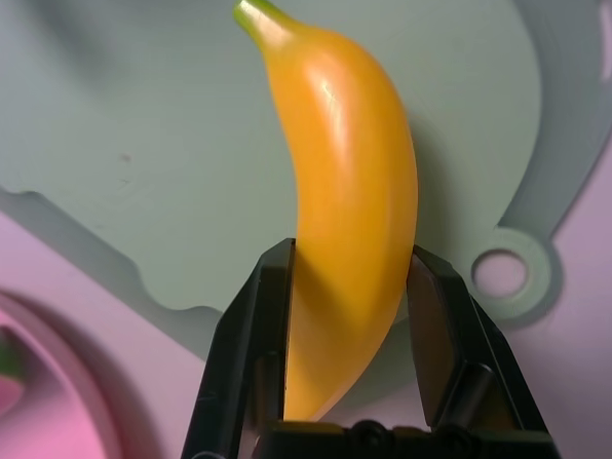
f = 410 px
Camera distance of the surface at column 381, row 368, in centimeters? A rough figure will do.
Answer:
That's 17 cm.
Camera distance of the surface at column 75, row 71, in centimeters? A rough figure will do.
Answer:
That's 19 cm.
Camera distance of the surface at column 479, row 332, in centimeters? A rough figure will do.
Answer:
That's 9 cm.
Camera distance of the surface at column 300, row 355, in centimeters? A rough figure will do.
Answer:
That's 13 cm.
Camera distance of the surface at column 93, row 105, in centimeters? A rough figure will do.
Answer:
That's 19 cm.
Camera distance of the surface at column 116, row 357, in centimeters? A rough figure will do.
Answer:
That's 21 cm.
